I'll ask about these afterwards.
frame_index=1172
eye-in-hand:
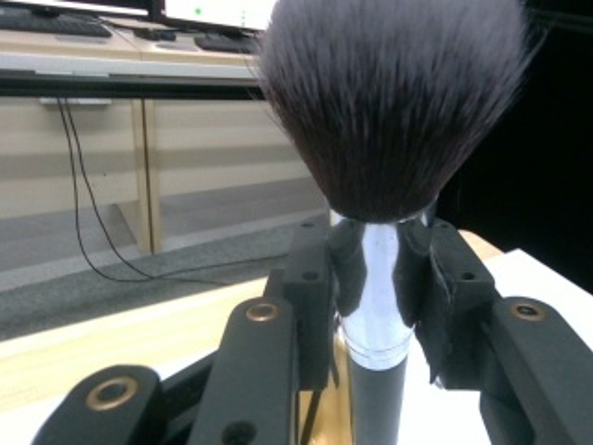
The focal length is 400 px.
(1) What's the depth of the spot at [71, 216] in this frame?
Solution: 65.0 inches
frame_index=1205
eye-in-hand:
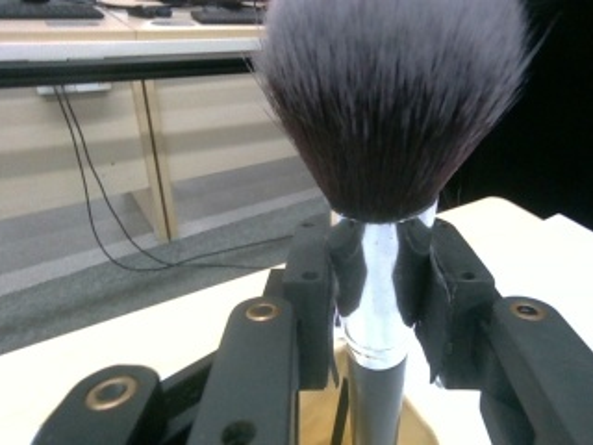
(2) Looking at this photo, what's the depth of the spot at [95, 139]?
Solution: 48.7 inches
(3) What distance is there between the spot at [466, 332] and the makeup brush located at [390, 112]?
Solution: 1.7 inches
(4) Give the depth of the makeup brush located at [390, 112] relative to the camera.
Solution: 2.6 inches
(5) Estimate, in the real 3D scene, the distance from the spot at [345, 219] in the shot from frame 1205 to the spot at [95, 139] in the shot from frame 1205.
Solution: 52.0 inches
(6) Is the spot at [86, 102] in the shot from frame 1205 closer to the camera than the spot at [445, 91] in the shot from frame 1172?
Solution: no
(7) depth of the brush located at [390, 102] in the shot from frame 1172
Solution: 2.5 inches
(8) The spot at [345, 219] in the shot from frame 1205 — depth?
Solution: 3.2 inches
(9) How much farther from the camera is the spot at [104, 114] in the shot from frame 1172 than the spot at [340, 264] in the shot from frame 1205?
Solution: 45.8 inches
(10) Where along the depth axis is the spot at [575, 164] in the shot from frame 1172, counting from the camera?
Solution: 39.9 inches
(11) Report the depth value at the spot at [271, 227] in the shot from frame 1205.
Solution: 66.6 inches
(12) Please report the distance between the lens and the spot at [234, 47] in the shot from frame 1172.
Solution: 57.4 inches
